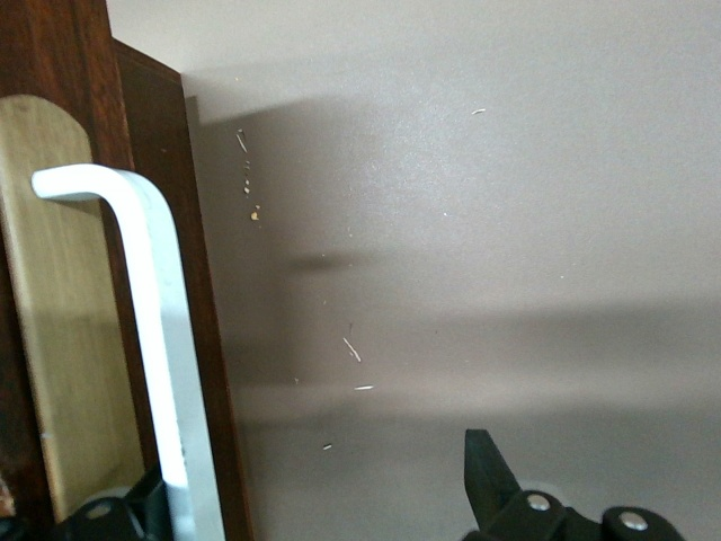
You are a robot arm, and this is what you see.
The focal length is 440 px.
Work out how the tool tip must move in its own frame to touch the white handle at pixel column 139, row 203. Report lengths in cm.

4.7 left, 8.5 up and 4.7 back

